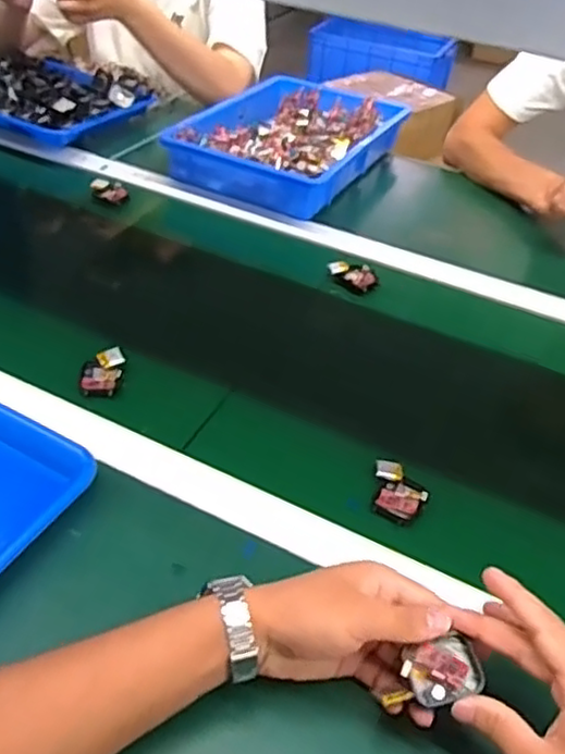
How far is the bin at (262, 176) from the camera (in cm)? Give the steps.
Opposite edges: (160, 143), (409, 110)
Real size ≈ 38.1 cm
Size in the image = √((409 − 160)² + (143 − 110)²) = 251 px
Focal length ≈ 710 px
Depth = focal length × real size / size in the image = 710 × 38.1 / 251 = 107.8 cm
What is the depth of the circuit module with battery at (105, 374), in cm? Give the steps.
Opposite edges: (110, 347), (110, 397)
Real size ≈ 4.8 cm
Size in the image = 397 − 347 = 50 px
Depth = focal length × real size / size in the image = 710 × 4.8 / 50 = 68.2 cm
